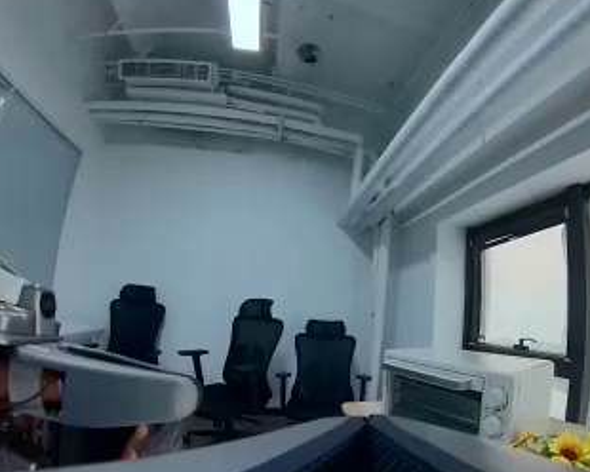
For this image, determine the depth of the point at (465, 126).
3.8 feet
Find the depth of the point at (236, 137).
10.1 feet
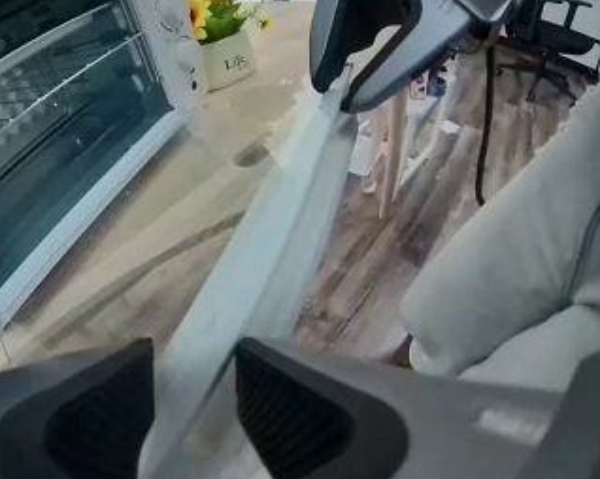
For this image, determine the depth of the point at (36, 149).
1.0 feet
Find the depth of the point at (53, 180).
0.9 feet
